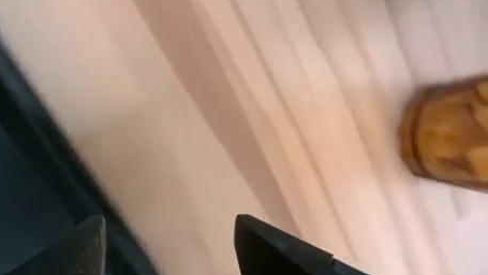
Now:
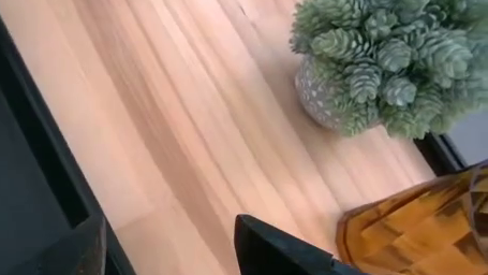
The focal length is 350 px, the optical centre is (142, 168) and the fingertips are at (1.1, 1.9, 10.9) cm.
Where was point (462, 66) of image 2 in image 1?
out of view
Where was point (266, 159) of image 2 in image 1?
out of view
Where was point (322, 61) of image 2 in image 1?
out of view
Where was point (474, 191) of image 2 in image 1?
out of view
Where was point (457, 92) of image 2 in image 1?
out of view
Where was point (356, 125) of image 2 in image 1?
out of view
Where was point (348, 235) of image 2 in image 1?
[419, 125]
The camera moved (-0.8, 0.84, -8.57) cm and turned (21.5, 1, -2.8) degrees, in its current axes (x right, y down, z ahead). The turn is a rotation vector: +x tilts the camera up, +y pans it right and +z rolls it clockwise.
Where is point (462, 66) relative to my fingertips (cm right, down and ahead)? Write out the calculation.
Same point in image 1: out of view, so can't triangulate
Estimated depth ~ 22.2 cm
Right of the camera ~ 20.6 cm
Down from the camera ~ -6.6 cm
From the fingertips = (right, down, depth) - fingertips = (20.6, -6.6, 22.2) - (1.1, 1.9, 10.9) = (19.5, -8.5, 11.3) cm
Between the fingers? no
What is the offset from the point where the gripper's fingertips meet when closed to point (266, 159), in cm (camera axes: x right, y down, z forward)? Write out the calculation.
Same point in image 1: out of view, so can't triangulate
Estimated depth ~ 31.4 cm
Right of the camera = (x - centre x) * depth / focal length = (266 - 142) * 31.4 / 350 = 11.1 cm
Down from the camera = (y - centre y) * depth / focal length = (159 - 168) * 31.4 / 350 = -0.8 cm
From the fingertips = (right, down, depth) - fingertips = (11.1, -0.8, 31.4) - (1.1, 1.9, 10.9) = (10.0, -2.7, 20.5) cm
Between the fingers? no
